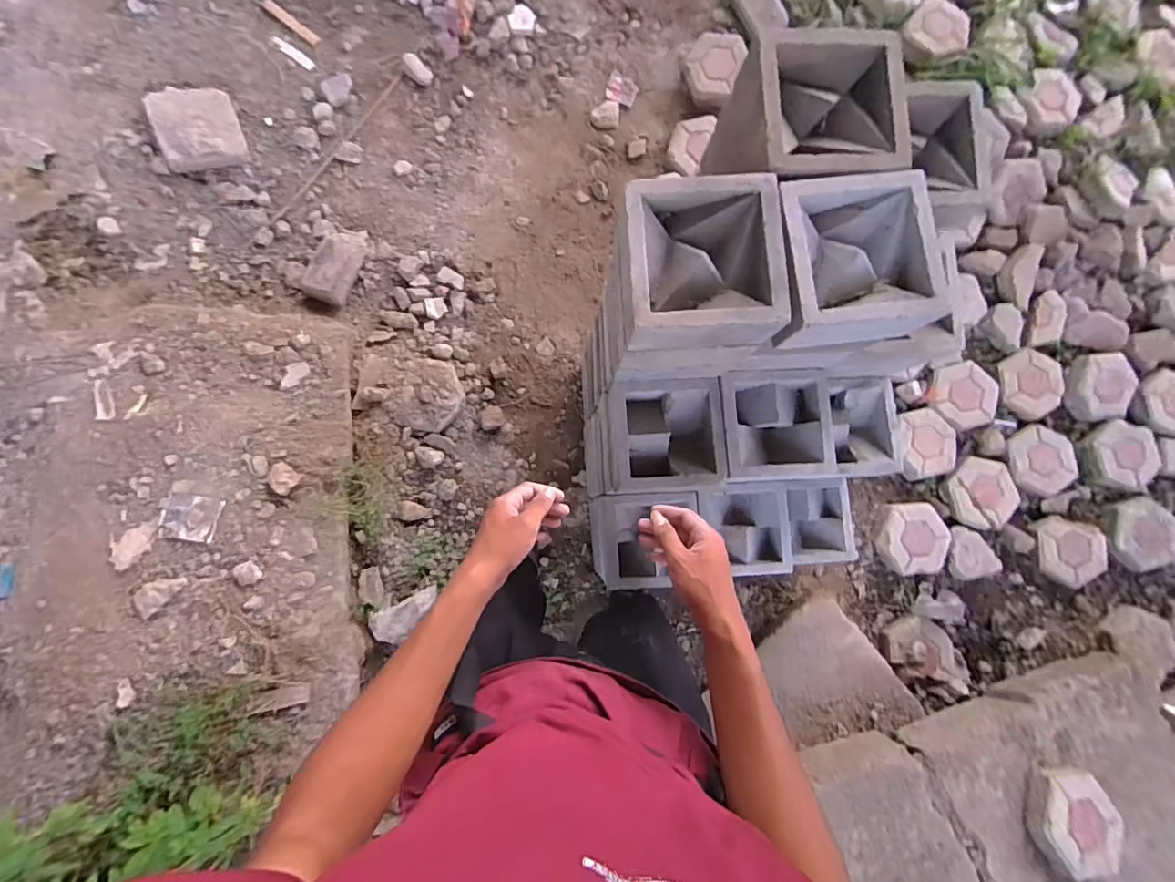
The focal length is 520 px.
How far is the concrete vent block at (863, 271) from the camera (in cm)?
70.1
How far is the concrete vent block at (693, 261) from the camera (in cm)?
70.1
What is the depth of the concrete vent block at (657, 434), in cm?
97.2
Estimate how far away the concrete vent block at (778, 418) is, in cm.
99.0
